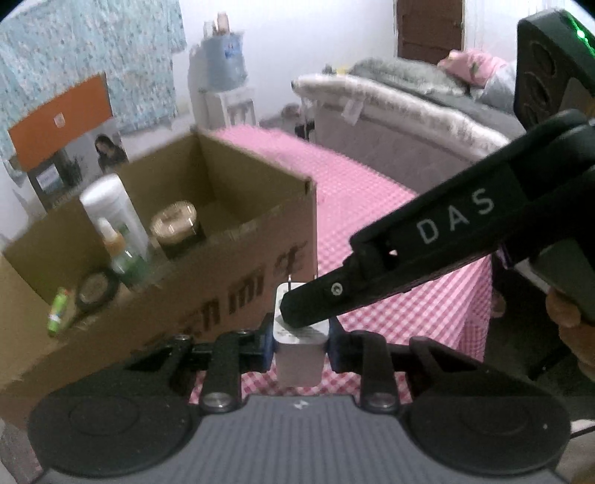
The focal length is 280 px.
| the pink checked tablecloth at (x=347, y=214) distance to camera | 0.322m |
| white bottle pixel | (x=112, y=212) |
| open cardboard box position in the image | (x=238, y=238) |
